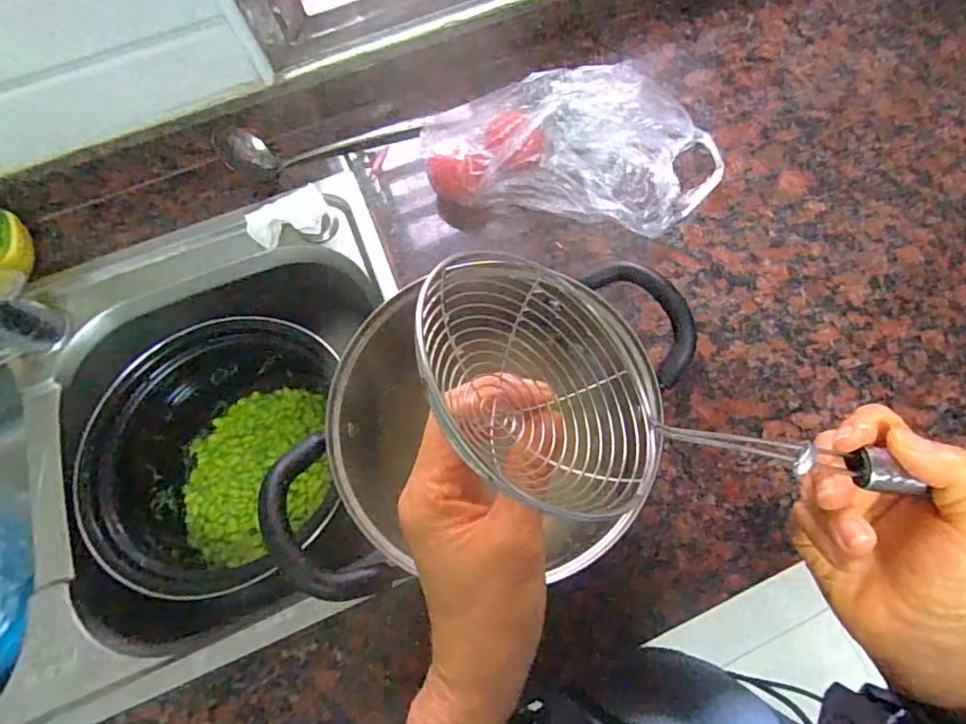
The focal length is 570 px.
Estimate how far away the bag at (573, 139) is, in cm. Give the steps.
Edges: (425, 127), (723, 171)
Actual size ≈ 29.0 cm
Size in the image = √((723 - 425)² + (171 - 127)²) = 301 px
Depth = focal length · actual size / size in the image = 570 · 29.0 / 301 = 54.9 cm
